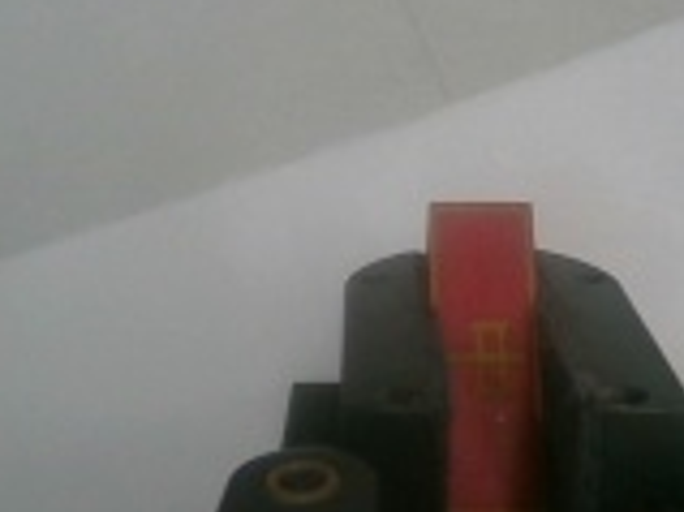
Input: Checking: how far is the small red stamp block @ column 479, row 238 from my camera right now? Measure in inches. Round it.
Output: 4
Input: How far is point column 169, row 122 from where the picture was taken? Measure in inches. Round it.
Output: 6
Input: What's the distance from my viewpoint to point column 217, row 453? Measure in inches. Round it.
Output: 5
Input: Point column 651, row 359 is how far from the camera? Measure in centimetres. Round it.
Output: 8
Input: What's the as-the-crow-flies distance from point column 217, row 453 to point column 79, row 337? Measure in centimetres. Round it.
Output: 3
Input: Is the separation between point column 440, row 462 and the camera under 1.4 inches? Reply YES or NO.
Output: NO
